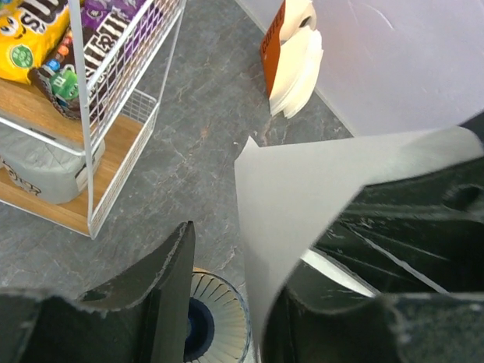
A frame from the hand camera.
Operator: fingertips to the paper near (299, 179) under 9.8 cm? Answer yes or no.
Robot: Yes.
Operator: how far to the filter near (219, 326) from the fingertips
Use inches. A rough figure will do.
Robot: 9
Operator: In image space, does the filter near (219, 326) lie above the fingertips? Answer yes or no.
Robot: No.
